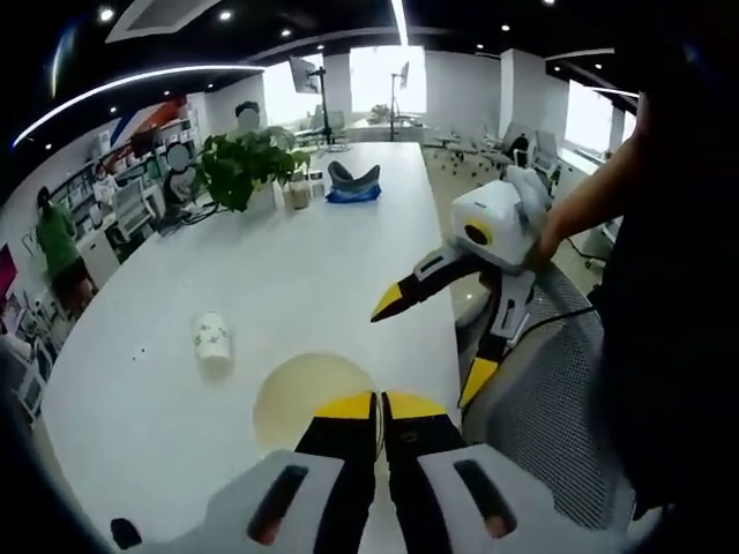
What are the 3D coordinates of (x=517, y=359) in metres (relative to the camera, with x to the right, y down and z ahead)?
(0.178, 0.102, 0.253)

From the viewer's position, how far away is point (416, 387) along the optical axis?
0.975 feet

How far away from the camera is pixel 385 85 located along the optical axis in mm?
4040

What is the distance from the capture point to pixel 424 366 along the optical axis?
0.32 m

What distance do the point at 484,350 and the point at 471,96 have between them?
5.56m

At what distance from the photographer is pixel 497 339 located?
0.18m

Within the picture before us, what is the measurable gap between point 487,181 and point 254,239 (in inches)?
143.60

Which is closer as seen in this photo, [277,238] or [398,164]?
[277,238]

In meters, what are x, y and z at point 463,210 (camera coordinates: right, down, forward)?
(0.070, -0.052, 0.179)

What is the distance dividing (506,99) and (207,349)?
17.603 feet

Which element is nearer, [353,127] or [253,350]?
[253,350]

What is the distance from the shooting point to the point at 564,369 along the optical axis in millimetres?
187

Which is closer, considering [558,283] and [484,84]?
[558,283]

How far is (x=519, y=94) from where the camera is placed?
2956 millimetres

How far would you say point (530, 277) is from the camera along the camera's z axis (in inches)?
7.38

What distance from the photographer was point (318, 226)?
64.5 centimetres

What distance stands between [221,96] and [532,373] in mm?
7239

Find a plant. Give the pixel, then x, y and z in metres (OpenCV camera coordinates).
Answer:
(245, 165), at (-0.362, -0.312, 0.564)
